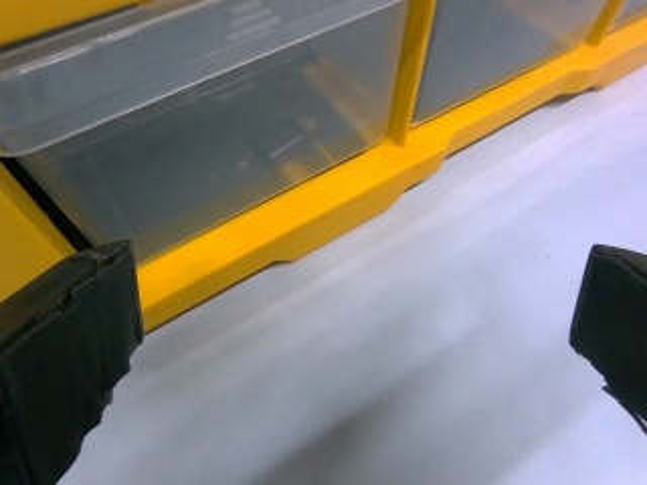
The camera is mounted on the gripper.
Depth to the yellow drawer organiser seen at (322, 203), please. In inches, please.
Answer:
6.3 inches
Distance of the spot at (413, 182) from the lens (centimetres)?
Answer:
18.0 centimetres
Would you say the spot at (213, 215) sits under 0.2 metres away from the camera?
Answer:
yes
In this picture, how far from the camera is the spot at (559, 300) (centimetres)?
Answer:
16.7 centimetres
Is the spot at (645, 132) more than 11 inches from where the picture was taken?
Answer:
no
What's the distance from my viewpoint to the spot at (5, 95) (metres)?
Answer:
0.075 metres
